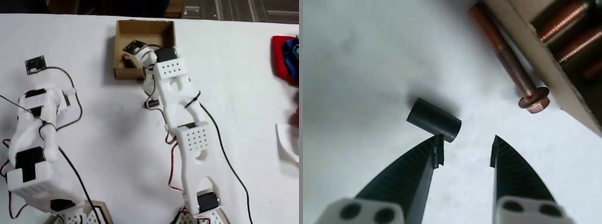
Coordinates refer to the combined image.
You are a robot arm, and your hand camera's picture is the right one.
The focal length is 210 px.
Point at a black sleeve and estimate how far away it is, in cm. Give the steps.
Pixel: (434, 120)
Edges: (412, 109), (458, 132)
Size in pixels = √((458 - 412)² + (132 - 109)²) = 51 px
Real size ≈ 3.3 cm
Distance from the camera = focal length · real size / size in pixels = 210 · 3.3 / 51 = 13.6 cm
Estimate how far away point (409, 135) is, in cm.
15.4
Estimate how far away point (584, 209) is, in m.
0.182
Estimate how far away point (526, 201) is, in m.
0.077
